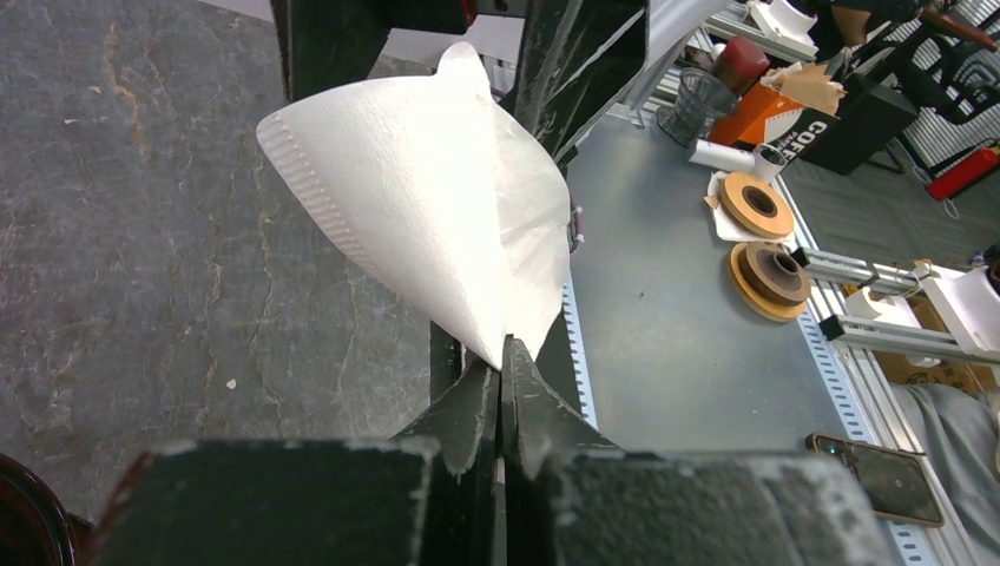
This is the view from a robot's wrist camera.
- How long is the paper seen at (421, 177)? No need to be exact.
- It's 87 mm long.
